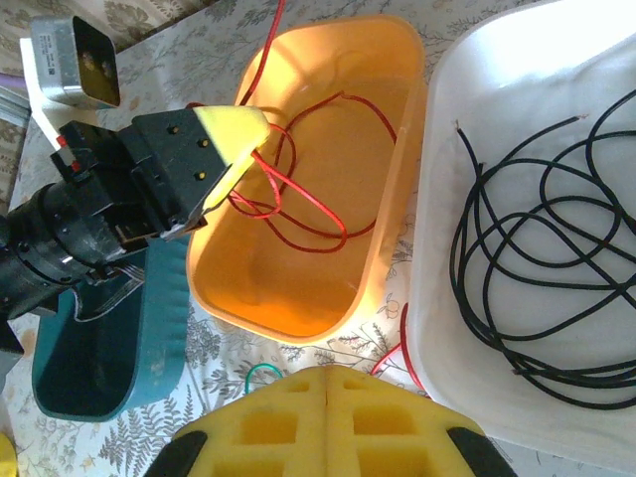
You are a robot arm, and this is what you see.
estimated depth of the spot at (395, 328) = 289 mm
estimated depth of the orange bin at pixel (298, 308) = 326 mm
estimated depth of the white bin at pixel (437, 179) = 248 mm
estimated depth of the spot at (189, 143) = 203 mm
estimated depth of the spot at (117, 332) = 433 mm
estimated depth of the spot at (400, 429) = 72 mm
